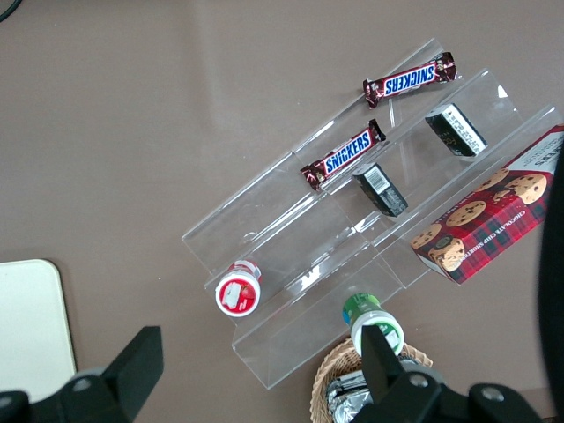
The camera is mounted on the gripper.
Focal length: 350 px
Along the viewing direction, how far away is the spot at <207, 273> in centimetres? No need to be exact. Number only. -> 59
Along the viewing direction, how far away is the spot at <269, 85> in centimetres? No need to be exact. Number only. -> 57
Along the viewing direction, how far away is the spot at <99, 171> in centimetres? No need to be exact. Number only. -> 57
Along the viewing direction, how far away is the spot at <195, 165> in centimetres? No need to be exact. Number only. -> 57
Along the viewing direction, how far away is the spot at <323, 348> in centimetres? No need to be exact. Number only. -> 51
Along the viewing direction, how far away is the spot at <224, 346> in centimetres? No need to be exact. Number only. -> 60
